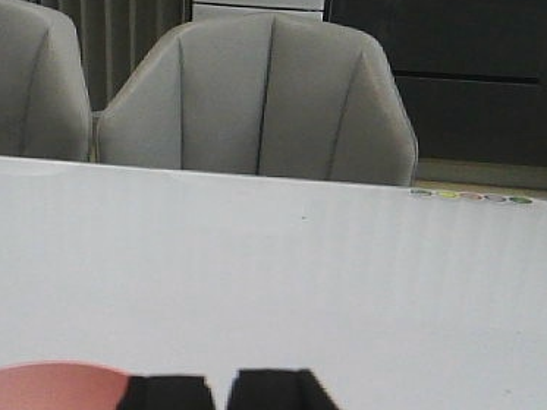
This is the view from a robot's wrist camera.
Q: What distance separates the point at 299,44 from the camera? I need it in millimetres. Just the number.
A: 1153
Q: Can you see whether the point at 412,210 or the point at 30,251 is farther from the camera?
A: point at 412,210
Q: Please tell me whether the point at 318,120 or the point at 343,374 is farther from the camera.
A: point at 318,120
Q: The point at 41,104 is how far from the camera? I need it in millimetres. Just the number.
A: 1104
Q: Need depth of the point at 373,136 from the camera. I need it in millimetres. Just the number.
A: 1059
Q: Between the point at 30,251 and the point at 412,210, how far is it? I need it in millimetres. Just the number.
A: 415
